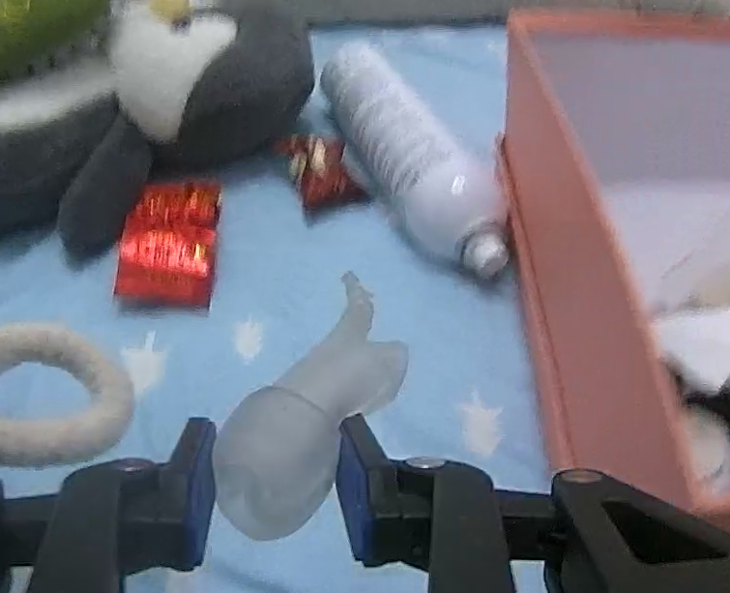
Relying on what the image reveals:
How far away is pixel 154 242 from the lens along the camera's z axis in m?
0.411

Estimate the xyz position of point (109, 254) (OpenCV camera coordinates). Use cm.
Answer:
(-15.8, -2.5, 42.6)

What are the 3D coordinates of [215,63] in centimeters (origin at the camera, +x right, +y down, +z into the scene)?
(-9.4, -15.0, 43.9)

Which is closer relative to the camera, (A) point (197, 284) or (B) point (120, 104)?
(A) point (197, 284)

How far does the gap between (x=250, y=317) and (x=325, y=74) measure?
0.228m

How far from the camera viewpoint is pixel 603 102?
0.437 meters

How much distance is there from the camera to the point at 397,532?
0.328ft

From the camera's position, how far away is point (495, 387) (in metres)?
0.345

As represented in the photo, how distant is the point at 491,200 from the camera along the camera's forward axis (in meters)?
0.391

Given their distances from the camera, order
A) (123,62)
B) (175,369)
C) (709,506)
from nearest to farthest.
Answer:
1. (709,506)
2. (175,369)
3. (123,62)

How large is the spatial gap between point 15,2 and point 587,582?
467mm

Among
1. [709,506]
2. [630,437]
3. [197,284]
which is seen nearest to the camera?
[709,506]

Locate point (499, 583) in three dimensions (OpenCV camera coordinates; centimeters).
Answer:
(1.5, 3.0, 7.0)

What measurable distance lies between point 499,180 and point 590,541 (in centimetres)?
38.2

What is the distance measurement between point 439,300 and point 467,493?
0.990ft

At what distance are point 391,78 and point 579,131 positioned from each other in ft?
0.438

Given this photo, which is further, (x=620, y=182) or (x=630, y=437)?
(x=620, y=182)

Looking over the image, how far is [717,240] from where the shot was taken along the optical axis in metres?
0.423

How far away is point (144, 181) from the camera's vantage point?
0.452 metres

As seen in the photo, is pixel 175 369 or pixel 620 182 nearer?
pixel 175 369

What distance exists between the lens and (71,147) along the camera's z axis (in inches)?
16.51

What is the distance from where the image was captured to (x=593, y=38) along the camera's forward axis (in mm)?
409

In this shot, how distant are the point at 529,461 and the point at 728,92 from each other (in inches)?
11.58
